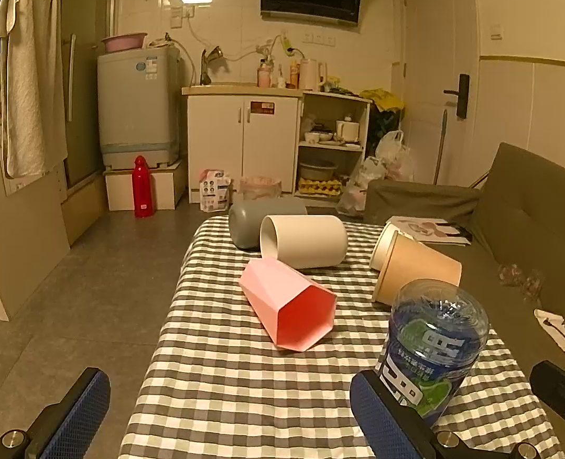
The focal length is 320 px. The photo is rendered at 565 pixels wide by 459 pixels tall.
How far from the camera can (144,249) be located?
57.92 inches

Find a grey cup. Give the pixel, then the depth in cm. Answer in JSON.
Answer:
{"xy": [249, 221], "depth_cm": 42.8}

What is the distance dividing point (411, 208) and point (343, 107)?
1201 millimetres

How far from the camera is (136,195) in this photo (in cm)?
180.0

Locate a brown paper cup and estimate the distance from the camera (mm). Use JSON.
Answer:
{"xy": [416, 265], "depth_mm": 316}

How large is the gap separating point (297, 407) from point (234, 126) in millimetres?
1921

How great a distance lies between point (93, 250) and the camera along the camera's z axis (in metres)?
1.42

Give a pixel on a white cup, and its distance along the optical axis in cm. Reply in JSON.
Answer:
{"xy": [306, 240], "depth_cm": 38.3}

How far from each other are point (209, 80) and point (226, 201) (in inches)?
35.78

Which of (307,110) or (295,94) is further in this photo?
(307,110)

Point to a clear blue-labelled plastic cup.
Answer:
[432, 347]

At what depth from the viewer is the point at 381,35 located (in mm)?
2127

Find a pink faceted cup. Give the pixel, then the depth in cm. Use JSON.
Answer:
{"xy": [289, 303], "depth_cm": 25.1}

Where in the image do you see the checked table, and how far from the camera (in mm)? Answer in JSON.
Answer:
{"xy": [241, 449], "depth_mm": 177}

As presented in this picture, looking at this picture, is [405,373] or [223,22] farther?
[223,22]

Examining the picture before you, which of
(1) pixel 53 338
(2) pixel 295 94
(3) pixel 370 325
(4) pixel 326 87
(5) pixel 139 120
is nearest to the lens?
(3) pixel 370 325

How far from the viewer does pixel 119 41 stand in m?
1.60

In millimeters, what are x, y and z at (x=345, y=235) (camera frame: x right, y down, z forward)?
(81, 6, 408)

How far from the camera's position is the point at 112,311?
1012 millimetres

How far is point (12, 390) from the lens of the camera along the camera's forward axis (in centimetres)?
59.6

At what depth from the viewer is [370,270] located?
0.44m

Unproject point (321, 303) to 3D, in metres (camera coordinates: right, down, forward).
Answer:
(0.034, 0.062, 0.272)

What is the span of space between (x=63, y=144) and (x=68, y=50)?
1.866ft
